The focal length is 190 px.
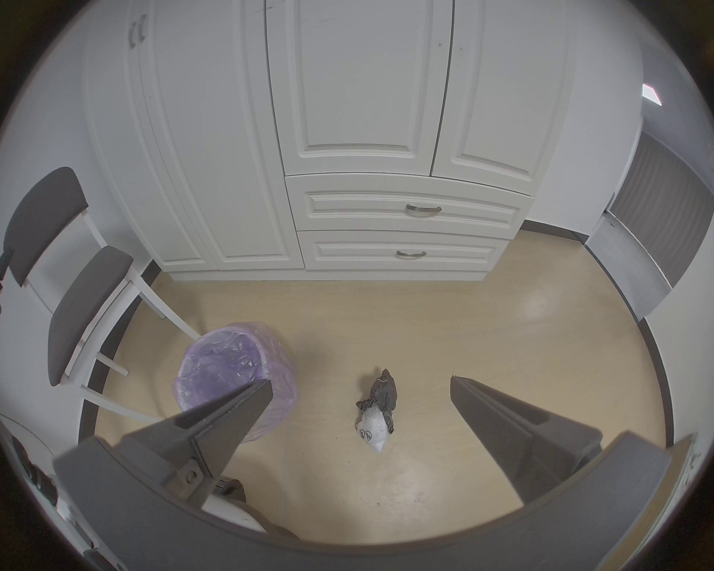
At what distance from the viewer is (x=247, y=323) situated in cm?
44.3

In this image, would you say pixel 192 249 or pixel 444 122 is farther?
pixel 192 249

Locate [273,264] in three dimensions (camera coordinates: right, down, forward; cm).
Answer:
(-32.9, -8.4, 72.7)

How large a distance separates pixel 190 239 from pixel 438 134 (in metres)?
0.913

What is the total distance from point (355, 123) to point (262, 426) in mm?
678

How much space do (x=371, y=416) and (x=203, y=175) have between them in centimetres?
82.3

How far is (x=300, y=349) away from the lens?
2.031 feet

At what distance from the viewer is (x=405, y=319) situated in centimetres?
70.0

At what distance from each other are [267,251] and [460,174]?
0.686 metres

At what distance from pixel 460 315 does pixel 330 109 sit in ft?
2.603

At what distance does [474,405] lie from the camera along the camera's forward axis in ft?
0.219

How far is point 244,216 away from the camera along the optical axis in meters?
0.555

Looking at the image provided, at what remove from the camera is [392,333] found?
663mm

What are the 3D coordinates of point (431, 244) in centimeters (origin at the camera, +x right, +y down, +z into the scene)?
(26.6, -14.5, 65.0)

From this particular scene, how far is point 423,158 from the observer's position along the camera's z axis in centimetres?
43.3

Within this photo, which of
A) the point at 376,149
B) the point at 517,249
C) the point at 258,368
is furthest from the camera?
the point at 517,249

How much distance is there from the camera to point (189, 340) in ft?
1.989

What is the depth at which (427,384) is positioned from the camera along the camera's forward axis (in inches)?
21.31

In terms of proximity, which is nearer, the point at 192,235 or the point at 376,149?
the point at 376,149

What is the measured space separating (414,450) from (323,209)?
0.737 meters

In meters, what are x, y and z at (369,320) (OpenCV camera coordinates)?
(0.047, 0.127, 0.698)

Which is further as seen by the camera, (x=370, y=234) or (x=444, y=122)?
(x=370, y=234)

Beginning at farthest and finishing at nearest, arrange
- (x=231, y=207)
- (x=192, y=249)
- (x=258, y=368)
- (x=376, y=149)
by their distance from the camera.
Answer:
(x=192, y=249) → (x=231, y=207) → (x=376, y=149) → (x=258, y=368)
